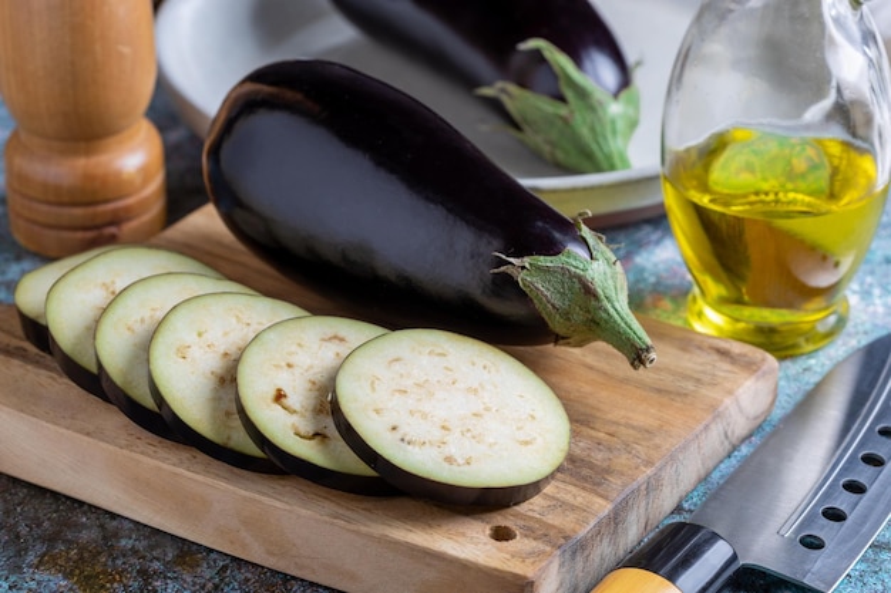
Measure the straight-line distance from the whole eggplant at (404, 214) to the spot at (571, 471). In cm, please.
11.1 cm.
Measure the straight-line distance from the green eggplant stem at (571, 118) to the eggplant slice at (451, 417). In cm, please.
24.9 cm.
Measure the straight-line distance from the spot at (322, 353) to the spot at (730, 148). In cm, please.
18.1 cm.
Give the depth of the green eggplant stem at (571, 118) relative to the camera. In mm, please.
895 mm.
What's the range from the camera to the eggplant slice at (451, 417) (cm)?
67.9 cm.
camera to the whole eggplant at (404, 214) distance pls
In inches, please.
29.3 in.
